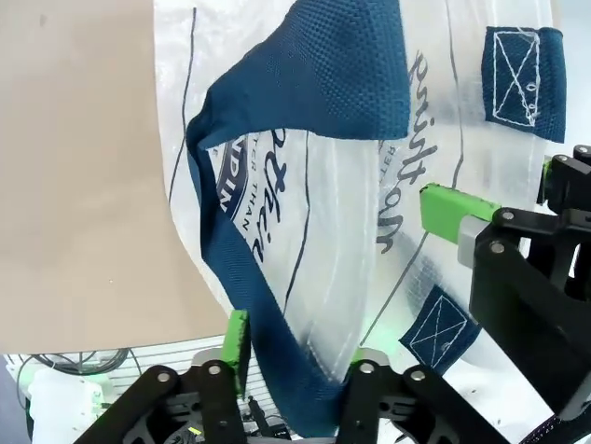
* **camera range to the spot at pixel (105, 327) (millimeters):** 378
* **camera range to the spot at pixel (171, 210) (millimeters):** 348
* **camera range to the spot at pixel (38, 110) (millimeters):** 250
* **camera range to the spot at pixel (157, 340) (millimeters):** 415
